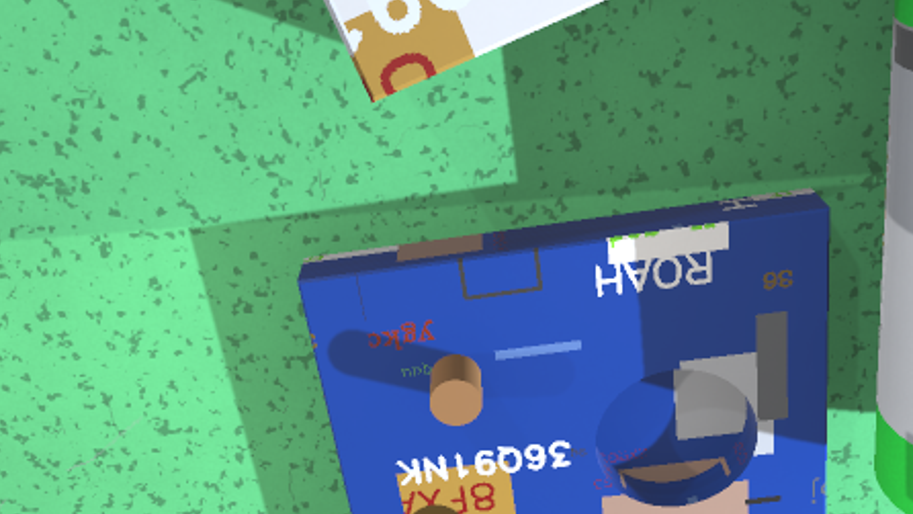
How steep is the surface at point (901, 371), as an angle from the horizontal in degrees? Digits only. 78
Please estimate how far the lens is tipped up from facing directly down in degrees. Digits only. 22
